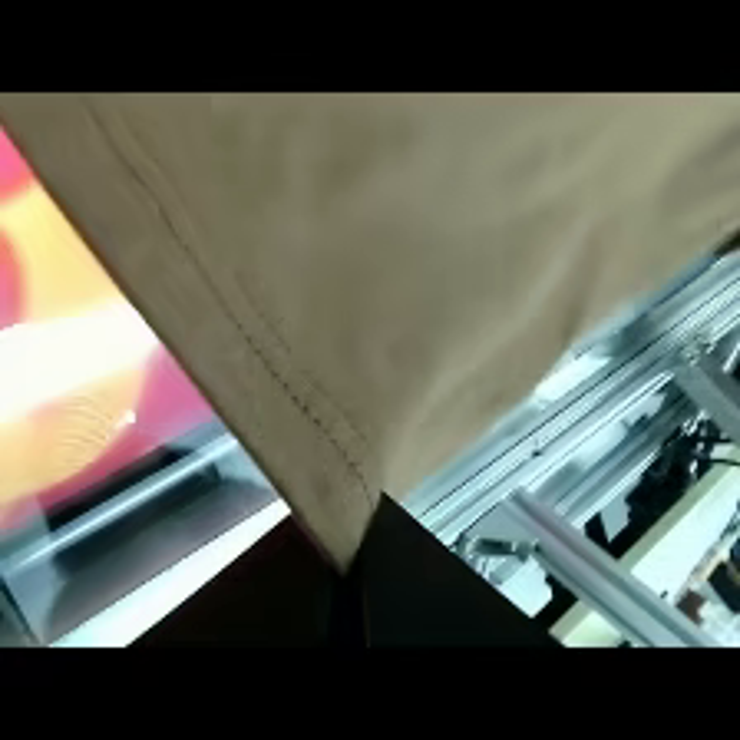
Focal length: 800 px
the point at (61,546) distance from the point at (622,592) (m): 0.273
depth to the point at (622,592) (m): 0.395
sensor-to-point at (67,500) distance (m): 0.249
